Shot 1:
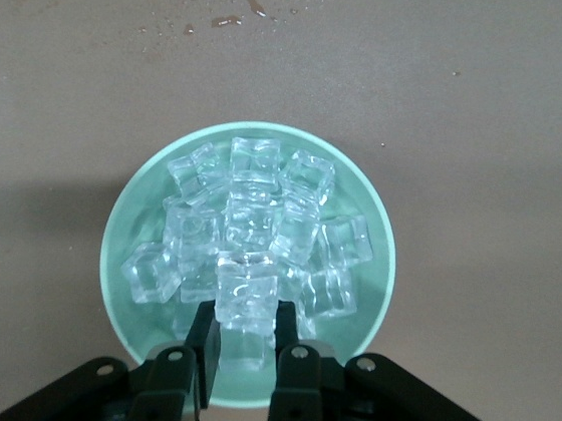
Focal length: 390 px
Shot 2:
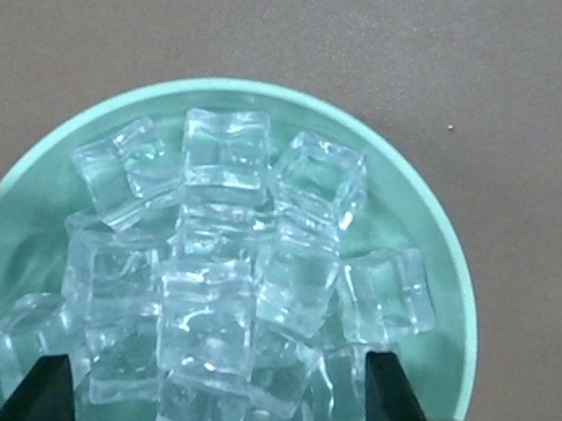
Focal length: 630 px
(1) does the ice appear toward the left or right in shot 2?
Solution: Right
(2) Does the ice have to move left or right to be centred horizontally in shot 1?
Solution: Right
